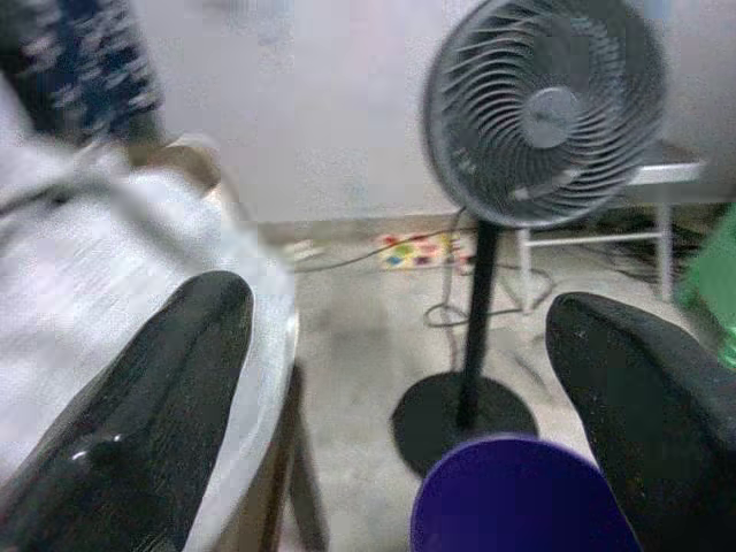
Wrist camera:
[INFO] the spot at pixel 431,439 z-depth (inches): 36.6
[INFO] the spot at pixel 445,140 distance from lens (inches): 19.8
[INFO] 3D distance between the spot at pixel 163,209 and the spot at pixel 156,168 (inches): 3.9
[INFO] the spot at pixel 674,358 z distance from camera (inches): 2.7
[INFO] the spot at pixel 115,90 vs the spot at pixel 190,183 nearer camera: spot at pixel 190,183
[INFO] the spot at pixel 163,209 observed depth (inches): 9.8
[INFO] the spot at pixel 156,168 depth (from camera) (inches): 13.1
